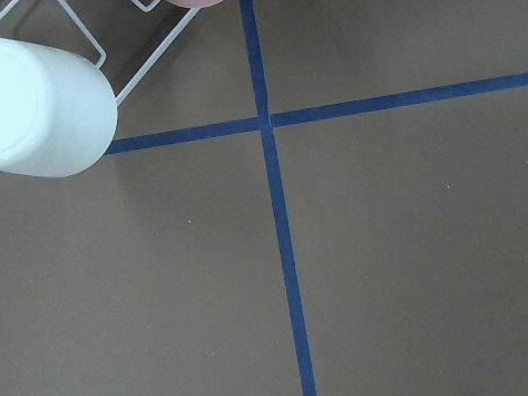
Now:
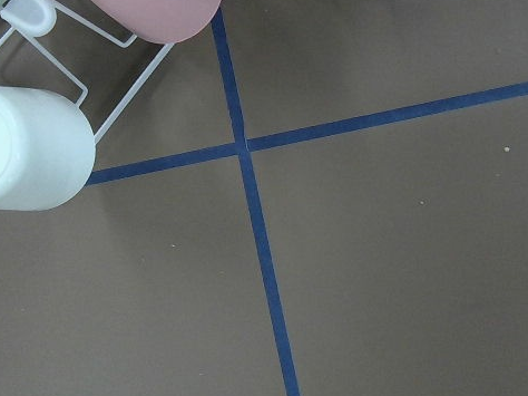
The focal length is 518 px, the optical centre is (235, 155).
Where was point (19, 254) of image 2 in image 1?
[28, 224]
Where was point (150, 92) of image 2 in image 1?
[171, 60]
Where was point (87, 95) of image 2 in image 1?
[105, 60]
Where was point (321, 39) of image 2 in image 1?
[352, 12]
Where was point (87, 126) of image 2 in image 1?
[110, 91]
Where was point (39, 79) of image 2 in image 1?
[56, 41]
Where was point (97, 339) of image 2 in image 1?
[107, 314]
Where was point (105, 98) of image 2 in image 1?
[122, 66]
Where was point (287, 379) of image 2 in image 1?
[301, 362]
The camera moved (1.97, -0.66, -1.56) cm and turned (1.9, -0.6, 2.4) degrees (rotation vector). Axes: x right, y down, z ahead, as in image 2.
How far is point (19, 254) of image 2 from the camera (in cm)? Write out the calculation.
Same point in image 1: (28, 224)
Lens distortion: small
Corrected for the turn = (28, 224) rotated by (-1.9, 0.6, -2.4) degrees = (37, 250)
Shift in x = 37 - 19 = 18 px
Pixels from centre = 37 - 235 = -198 px
Depth = (focal length · move right - pixels from centre · move ahead) / shift = (518 · 1.97 - (-198) · (-1.56)) / 18 = (1020.46 - 308.88) / 18 = 711.58 / 18 = 39.5 cm
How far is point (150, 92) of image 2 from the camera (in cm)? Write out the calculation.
Same point in image 1: (171, 60)
Lens distortion: small
Corrected for the turn = (171, 60) rotated by (-1.9, 0.6, -2.4) degrees = (173, 80)
Shift in x = 173 - 150 = 23 px
Pixels from centre = 173 - 235 = -62 px
Depth = (focal length · move right - pixels from centre · move ahead) / shift = (518 · 1.97 - (-62) · (-1.56)) / 23 = (1020.46 - 96.72) / 23 = 923.74 / 23 = 40.2 cm
